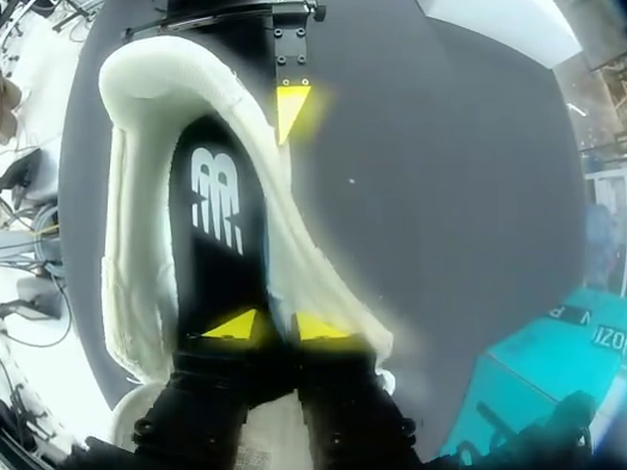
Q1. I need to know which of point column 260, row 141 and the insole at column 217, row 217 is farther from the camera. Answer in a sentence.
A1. The farther one is the insole at column 217, row 217.

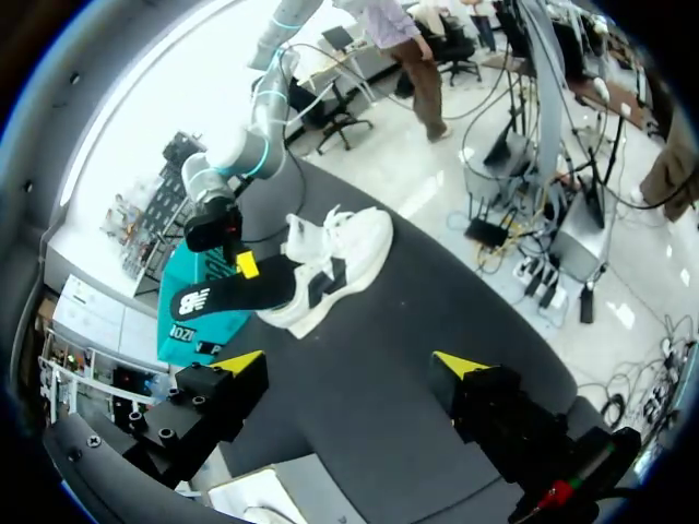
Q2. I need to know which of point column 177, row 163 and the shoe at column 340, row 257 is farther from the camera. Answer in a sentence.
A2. The farther one is point column 177, row 163.

